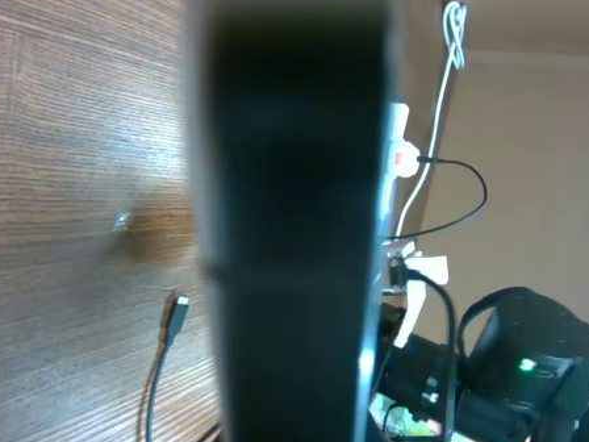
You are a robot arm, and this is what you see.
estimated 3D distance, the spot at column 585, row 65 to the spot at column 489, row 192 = 295 millimeters
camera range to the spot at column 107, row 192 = 260 millimeters
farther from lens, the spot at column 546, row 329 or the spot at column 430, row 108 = The spot at column 430, row 108
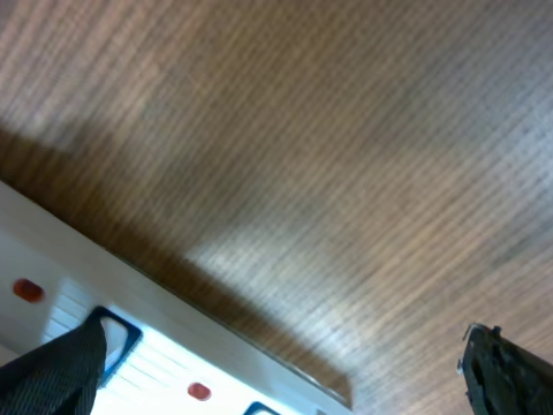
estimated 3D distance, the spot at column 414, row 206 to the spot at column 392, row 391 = 75 millimeters
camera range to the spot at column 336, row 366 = 133 millimeters
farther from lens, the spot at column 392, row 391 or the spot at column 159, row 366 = The spot at column 392, row 391
